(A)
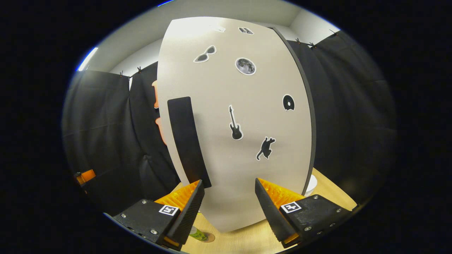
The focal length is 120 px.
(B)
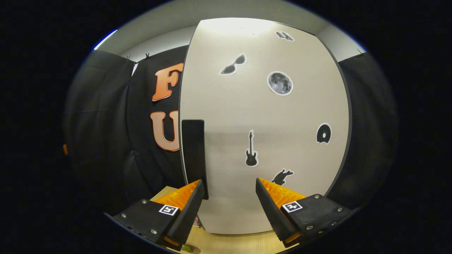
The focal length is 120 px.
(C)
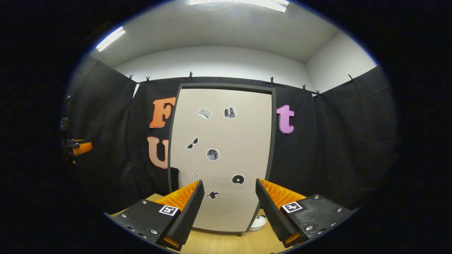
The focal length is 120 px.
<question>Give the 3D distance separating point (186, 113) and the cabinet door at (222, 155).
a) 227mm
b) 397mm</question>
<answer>a) 227mm</answer>
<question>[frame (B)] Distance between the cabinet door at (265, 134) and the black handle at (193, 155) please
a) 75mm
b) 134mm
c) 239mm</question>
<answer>b) 134mm</answer>
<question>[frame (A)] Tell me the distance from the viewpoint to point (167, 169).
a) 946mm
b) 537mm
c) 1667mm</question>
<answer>a) 946mm</answer>
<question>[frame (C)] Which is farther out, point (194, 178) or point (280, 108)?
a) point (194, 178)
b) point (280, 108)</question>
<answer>b) point (280, 108)</answer>
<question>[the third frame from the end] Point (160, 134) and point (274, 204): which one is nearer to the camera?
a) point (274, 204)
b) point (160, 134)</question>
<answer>a) point (274, 204)</answer>
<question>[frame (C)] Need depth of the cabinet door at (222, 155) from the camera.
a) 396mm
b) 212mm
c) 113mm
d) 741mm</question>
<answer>a) 396mm</answer>
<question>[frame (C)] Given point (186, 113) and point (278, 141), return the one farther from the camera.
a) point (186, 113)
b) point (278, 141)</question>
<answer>b) point (278, 141)</answer>
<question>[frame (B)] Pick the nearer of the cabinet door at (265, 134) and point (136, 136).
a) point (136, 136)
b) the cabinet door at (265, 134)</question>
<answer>b) the cabinet door at (265, 134)</answer>
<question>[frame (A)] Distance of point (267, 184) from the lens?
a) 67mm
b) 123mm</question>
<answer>b) 123mm</answer>
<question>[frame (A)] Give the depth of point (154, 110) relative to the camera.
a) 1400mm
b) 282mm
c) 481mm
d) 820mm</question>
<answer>d) 820mm</answer>
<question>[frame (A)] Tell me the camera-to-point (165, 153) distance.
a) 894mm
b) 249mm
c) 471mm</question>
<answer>a) 894mm</answer>
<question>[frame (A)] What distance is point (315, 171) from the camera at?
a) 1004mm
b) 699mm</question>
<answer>b) 699mm</answer>
